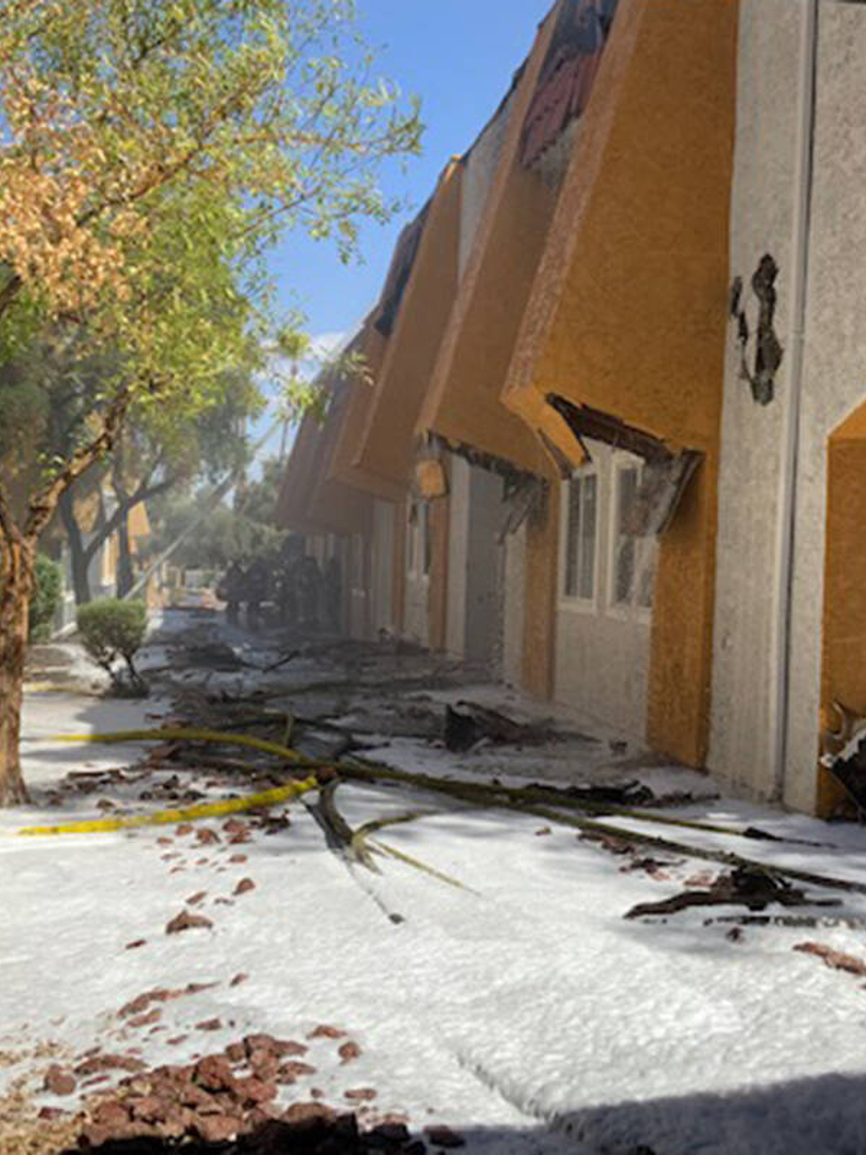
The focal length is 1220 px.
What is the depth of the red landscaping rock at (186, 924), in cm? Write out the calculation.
Endpoints: (164, 930), (213, 922)
True span ≈ 20.9 cm
Span in pixels = √((213 − 164)² + (930 − 922)²) = 50 px
Distance from the camera = focal length × true span ÷ span in pixels = 1220 × 20.9 ÷ 50 = 510.0 cm
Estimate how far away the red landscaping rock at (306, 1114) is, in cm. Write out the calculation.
Endpoints: (284, 1115), (333, 1114)
True span ≈ 13.2 cm
Span in pixels = √((333 − 284)² + (1115 − 1114)²) = 49 px
Distance from the camera = focal length × true span ÷ span in pixels = 1220 × 13.2 ÷ 49 = 328.7 cm
